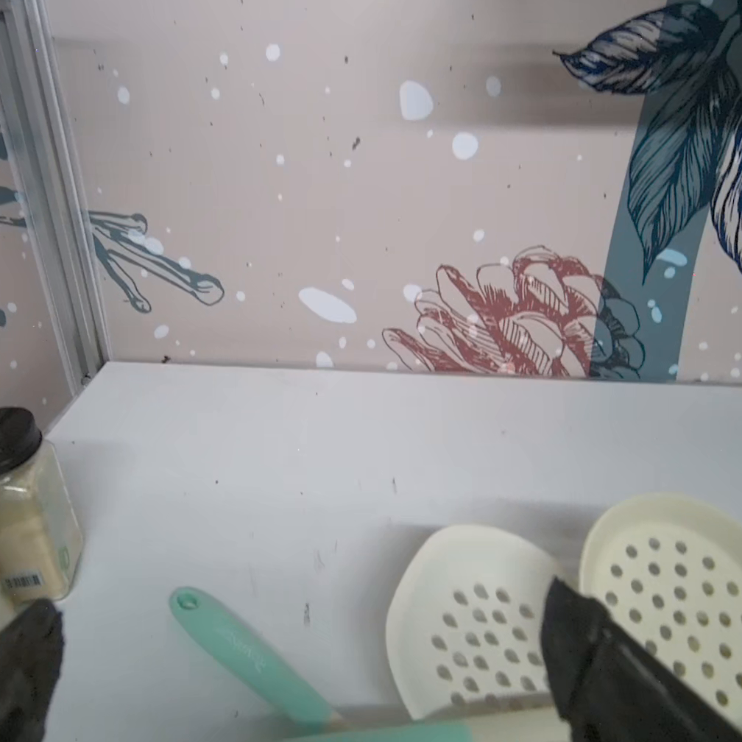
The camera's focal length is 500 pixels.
Distance the end effector must still advance to draw even with the handle seen at (216,630)?
0.112 metres.
Tell me whether the handle seen at (216,630) is left or right of the end effector.
Left.
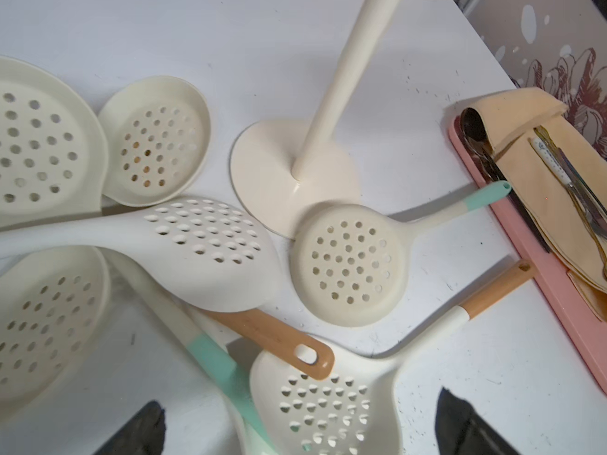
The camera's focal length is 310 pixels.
Distance the end effector must still advance to draw even with the handle seen at (278,338)?
0.095 metres.
Tell me whether the handle seen at (278,338) is left or right of the end effector.
Left.
